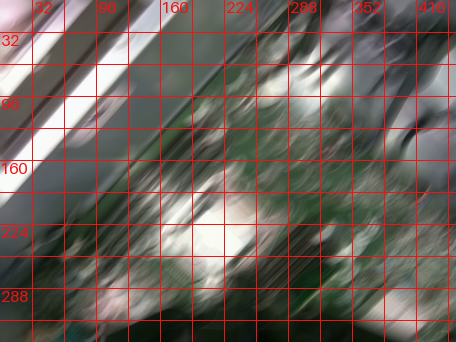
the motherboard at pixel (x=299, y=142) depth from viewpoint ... 9.3 inches
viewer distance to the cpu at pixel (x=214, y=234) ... 9.2 inches
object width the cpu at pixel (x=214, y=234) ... 1.8 inches
